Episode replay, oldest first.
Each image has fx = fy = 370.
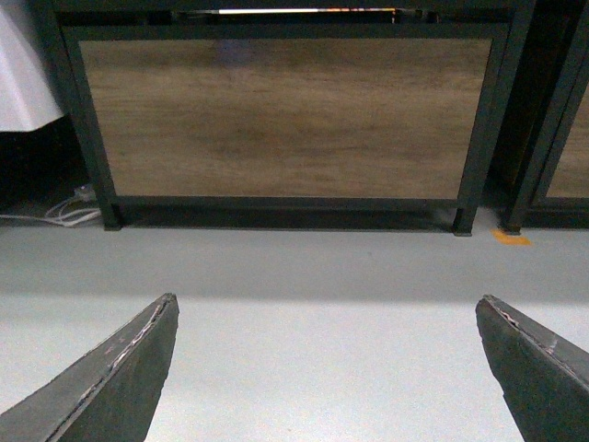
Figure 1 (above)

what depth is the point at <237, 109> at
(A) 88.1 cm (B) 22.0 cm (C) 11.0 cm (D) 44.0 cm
A
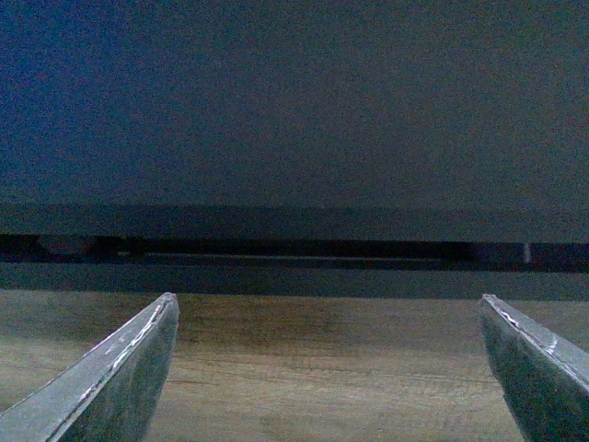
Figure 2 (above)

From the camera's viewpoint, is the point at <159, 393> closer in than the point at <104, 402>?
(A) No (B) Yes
A
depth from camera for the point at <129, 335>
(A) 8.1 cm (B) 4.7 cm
A
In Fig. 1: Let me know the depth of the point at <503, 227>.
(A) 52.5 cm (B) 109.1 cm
B
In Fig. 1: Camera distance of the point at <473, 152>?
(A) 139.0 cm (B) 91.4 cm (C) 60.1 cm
B
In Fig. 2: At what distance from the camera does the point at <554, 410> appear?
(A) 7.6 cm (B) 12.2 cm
A
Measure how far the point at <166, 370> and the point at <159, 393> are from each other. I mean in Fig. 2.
0.6 cm.
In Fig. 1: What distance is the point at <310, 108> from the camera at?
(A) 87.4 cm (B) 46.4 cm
A
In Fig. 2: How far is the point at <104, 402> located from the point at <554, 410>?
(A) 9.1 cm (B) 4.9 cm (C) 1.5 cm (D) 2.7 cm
A
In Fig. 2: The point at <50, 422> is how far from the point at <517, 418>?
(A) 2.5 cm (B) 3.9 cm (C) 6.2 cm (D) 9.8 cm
D
